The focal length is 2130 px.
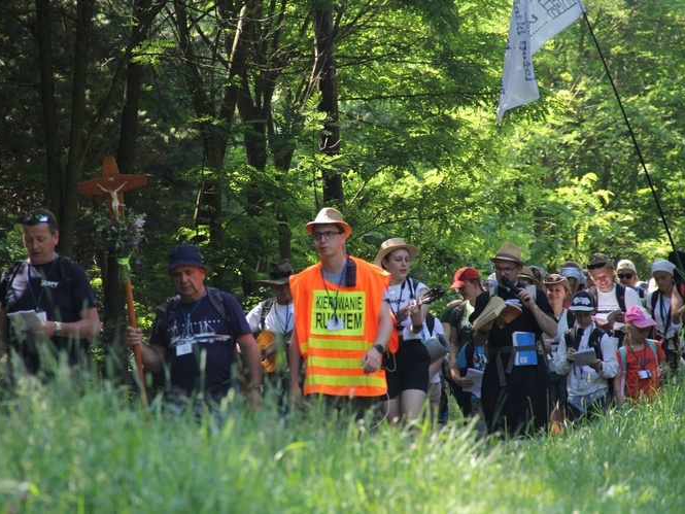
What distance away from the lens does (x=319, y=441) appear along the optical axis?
10265 mm

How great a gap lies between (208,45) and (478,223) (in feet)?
18.9

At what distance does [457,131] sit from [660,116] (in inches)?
787

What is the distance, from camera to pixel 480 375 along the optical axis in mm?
21180

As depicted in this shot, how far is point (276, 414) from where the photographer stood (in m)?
10.1

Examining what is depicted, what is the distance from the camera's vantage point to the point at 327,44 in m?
31.5

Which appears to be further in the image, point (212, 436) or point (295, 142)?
point (295, 142)

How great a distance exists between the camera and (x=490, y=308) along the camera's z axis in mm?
18226

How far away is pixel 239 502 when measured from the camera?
8170mm

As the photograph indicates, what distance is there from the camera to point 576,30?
55503mm

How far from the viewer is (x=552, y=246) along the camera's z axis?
5172 centimetres

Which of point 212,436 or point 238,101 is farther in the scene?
point 238,101

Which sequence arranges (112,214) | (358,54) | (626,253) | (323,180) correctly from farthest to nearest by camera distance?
(626,253), (358,54), (323,180), (112,214)

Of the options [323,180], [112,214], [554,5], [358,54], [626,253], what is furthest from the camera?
[626,253]

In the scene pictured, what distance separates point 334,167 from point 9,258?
6.51 meters

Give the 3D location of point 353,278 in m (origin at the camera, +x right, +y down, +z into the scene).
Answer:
(0.08, 0.15, 15.11)

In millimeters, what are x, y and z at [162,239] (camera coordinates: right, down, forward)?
(-2583, -251, 30517)

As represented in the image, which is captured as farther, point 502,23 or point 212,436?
point 502,23

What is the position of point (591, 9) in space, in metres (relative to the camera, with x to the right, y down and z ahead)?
(6.59, -6.53, 56.35)

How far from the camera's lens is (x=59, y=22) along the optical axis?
32414 mm

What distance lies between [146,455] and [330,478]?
1.16m

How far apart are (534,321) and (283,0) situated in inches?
520

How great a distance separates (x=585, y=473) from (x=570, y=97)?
139 feet
